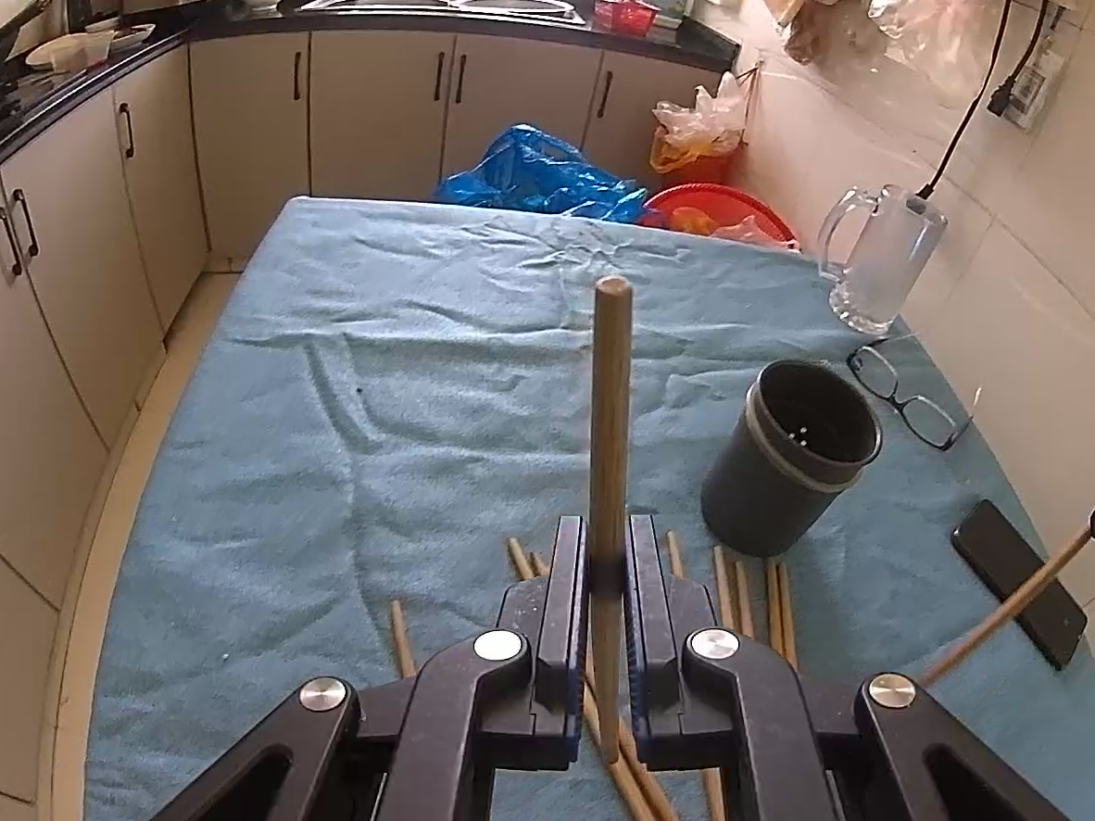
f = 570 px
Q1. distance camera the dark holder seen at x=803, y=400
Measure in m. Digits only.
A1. 0.334

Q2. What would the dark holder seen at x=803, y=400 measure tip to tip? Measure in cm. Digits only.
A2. 12.3

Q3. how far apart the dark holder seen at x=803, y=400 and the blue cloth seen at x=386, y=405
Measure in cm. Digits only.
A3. 26.6

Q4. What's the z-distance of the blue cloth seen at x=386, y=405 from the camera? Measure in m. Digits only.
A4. 0.357

